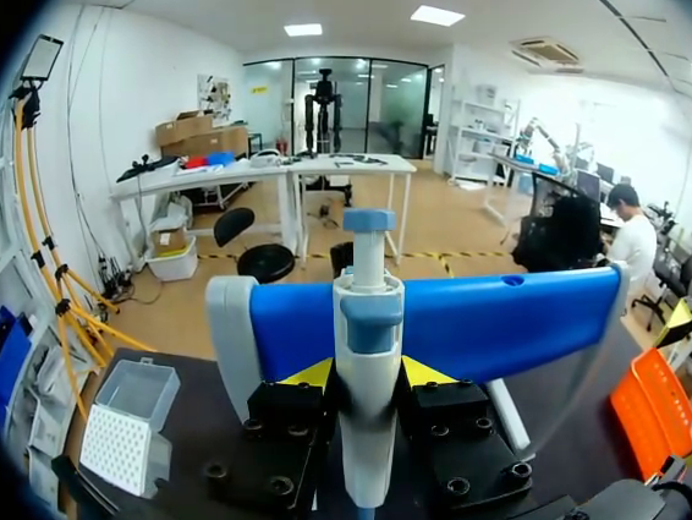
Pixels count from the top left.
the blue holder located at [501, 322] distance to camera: 11.8 centimetres
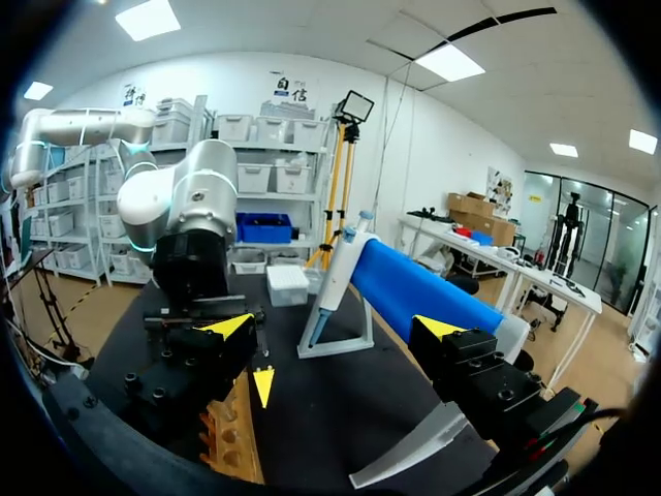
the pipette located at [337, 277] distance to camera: 28.9 centimetres
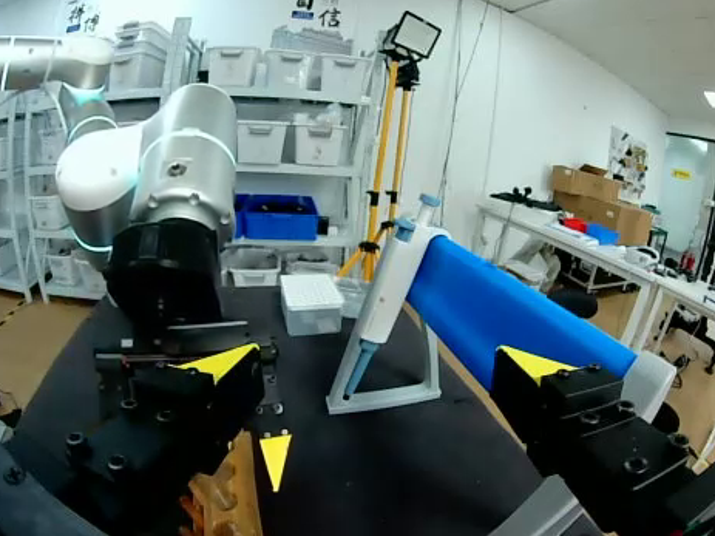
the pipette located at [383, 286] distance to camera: 28.7 centimetres
